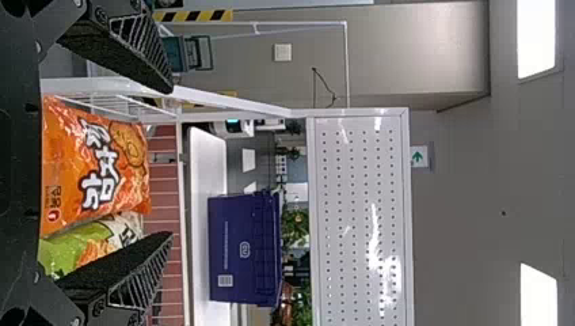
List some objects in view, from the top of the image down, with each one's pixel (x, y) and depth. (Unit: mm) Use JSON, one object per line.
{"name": "white wall switch", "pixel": [282, 52], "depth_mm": 2201}
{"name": "green exit sign", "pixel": [421, 158], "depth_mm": 3139}
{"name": "orange snack bag", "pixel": [94, 166], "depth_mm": 376}
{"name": "white pegboard shelf", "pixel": [360, 169], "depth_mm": 565}
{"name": "blue plastic crate", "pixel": [244, 230], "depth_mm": 1395}
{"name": "green snack bag", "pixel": [61, 254], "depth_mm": 332}

